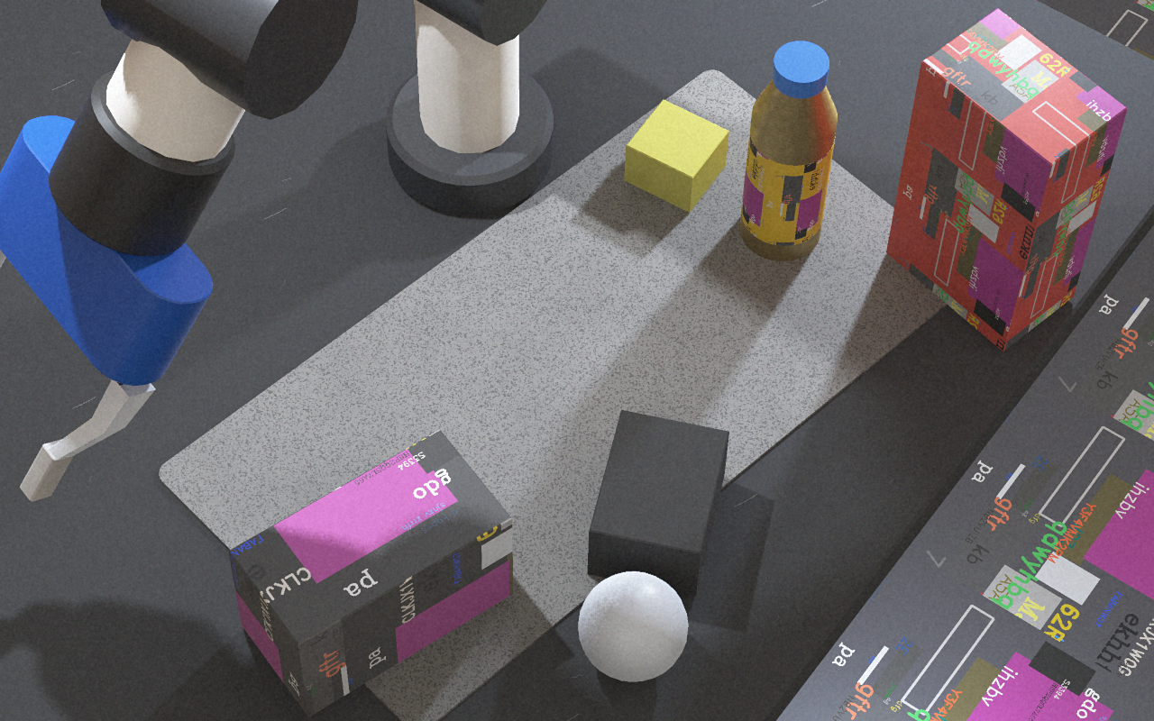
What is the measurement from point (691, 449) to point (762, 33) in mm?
346

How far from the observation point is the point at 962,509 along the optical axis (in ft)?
7.577

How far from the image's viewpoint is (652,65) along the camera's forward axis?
162.4 centimetres

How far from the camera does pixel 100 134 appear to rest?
1.157 m

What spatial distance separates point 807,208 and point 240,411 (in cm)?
33.9

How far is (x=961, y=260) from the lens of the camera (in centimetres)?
148.2

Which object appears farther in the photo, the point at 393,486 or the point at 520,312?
the point at 520,312

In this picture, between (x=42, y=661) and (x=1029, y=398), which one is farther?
(x=1029, y=398)

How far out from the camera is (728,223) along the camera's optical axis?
5.092ft

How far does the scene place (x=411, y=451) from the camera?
136.5cm

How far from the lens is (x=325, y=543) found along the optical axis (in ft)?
4.374

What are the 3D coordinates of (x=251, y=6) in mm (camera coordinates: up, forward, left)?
(146, 1094, 134)

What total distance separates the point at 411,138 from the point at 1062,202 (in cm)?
38.1

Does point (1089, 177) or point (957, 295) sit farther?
point (957, 295)

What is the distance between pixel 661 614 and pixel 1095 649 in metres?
0.979

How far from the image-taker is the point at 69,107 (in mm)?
1597

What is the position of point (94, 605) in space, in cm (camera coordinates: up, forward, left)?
(-13.0, 140.2, 25.5)
